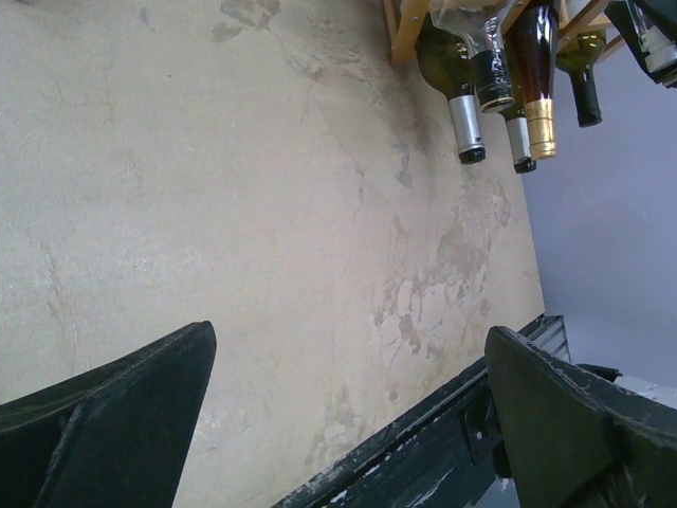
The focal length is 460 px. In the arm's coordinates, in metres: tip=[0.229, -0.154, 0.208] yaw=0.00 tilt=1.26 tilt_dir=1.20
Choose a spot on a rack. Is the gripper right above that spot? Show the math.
Rack: pixel (404, 20)
Spot straight below the gripper: (113, 348)
Gap right in the picture ~ 0.193 m
Gap up in the picture ~ 0.320 m
Picture right, in the arm's axes = (cos(yaw), sin(yaw)) = (cos(0.00), sin(0.00)) = (1.000, 0.000)
Picture up, in the arm's axes = (-sin(yaw), cos(yaw)) = (0.000, 1.000)
Move = gap right * picture right + gap up * picture up = 0.193 * (1.000, 0.000) + 0.320 * (0.000, 1.000) = (0.193, 0.320) m
Goal = tip + move = (0.229, -0.154) + (0.193, 0.320) = (0.422, 0.166) m
Length of the move = sqrt(0.193**2 + 0.320**2) = 0.374 m
Lined up (within 0.02 m)? 0.374 >= 0.02, so no
